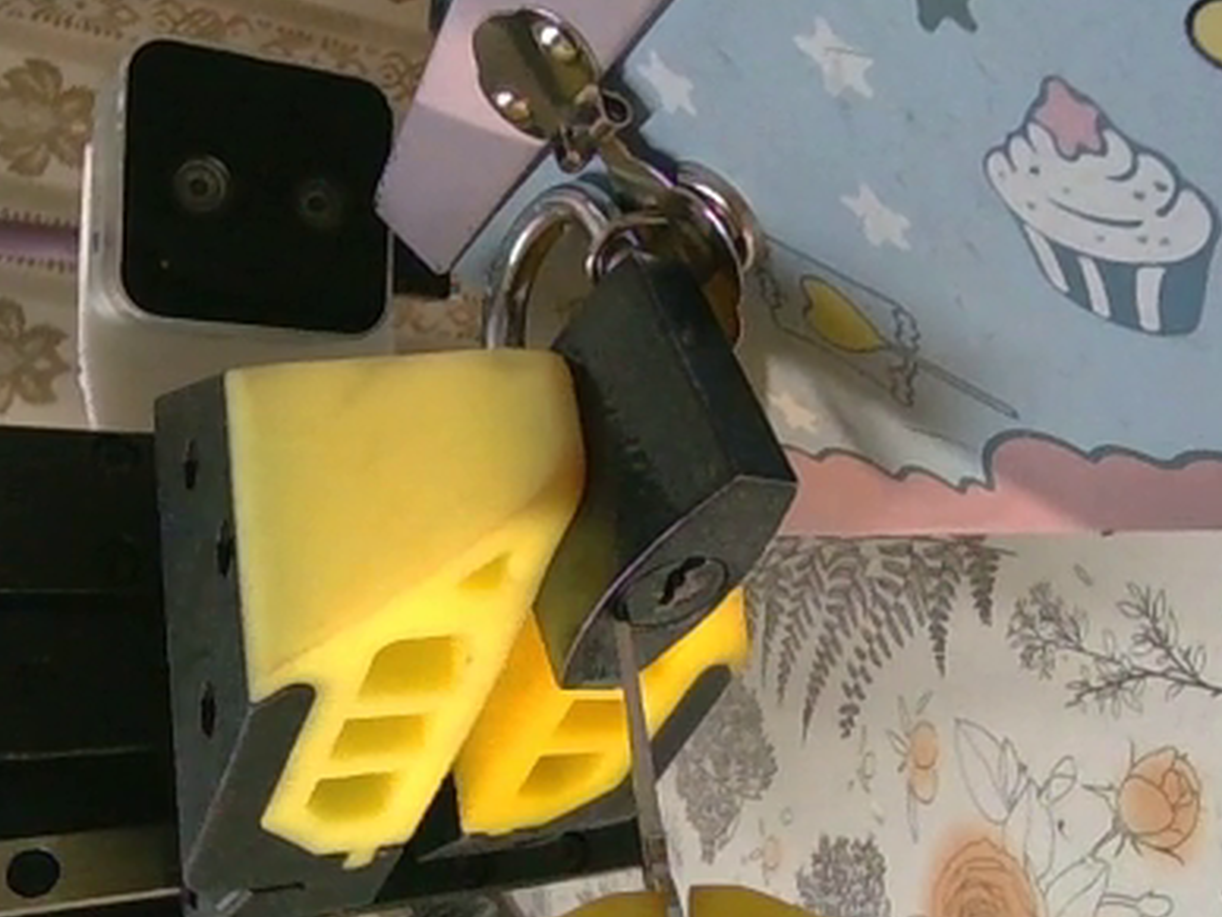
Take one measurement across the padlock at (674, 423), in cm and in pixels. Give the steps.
True size ≈ 3.7 cm
Edge pixels: (658, 655), (686, 269)
Apparent size = √((686 - 658)² + (655 - 269)²) = 387 px
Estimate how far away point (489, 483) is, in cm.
11.2
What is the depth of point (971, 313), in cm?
9.4
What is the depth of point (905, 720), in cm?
27.9
